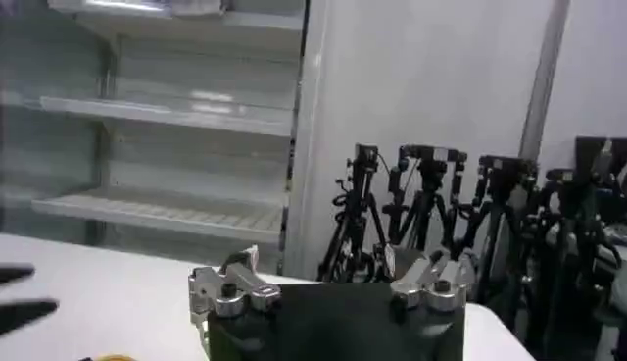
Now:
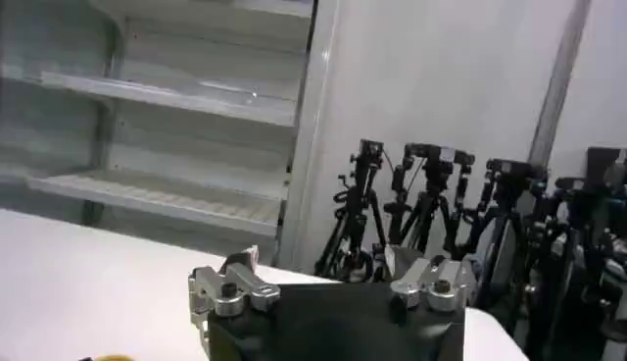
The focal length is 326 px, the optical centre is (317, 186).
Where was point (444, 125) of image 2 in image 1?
[435, 124]
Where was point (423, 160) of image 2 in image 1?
[417, 161]
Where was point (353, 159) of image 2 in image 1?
[349, 163]
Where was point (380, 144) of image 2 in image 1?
[375, 148]
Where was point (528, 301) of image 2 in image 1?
[526, 291]
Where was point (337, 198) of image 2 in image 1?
[336, 202]
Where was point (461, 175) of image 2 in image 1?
[455, 172]
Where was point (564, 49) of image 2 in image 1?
[546, 45]
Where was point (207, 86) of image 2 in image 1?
[201, 100]
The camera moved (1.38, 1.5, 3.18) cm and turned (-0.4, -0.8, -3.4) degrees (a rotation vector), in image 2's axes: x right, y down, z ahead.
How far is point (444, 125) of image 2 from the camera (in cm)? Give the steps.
In image 1: (435, 124)
Lens distortion: small
Corrected for the turn = (435, 124) rotated by (0.4, 0.8, 3.4) degrees = (444, 129)
Parallax in y = 129 - 125 = 4 px, too small to triangulate
Estimated depth ≈ 153.1 cm
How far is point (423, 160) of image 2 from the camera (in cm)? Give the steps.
In image 1: (417, 161)
Lens distortion: small
Corrected for the turn = (417, 161) rotated by (0.4, 0.8, 3.4) degrees = (423, 165)
Parallax in y = 165 - 160 = 5 px, too small to triangulate
Estimated depth ≈ 132.3 cm
